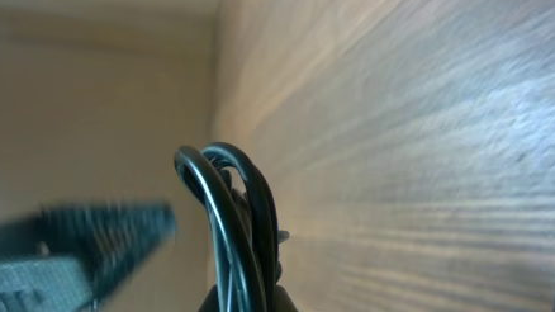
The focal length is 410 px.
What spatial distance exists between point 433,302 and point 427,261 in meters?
0.021

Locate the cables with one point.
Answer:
[232, 217]

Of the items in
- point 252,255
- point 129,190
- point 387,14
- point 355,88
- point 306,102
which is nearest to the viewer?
point 252,255

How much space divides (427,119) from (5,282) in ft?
0.687

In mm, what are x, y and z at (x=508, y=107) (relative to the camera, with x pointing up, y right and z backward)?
(21, 99, -183)

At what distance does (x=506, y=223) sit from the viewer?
7.14 inches

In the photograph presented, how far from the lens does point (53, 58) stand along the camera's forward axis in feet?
2.964

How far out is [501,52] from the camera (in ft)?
0.615

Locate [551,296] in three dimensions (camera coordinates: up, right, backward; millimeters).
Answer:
(-53, 103, -161)

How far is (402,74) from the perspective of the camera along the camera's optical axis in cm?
25.7

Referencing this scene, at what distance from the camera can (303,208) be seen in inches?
15.59

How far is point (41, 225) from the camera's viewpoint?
8.60 inches

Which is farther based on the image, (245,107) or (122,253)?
(245,107)

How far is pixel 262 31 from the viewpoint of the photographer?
1.861ft

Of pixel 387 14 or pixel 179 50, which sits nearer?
pixel 387 14

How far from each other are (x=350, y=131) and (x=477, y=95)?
4.91 inches

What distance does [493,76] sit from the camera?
191 mm

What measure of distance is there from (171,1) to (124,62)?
179 mm
